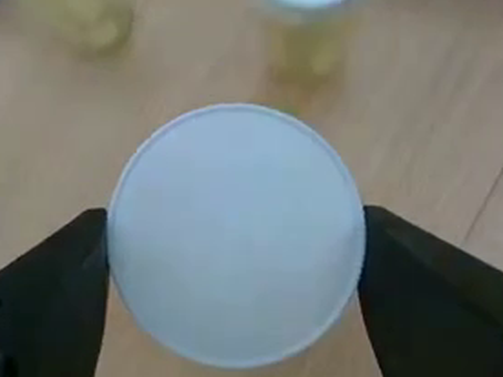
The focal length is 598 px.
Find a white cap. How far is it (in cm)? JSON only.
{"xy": [128, 257], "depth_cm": 10.0}
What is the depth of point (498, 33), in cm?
16.6
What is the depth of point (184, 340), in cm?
9.7
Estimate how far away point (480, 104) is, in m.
0.163
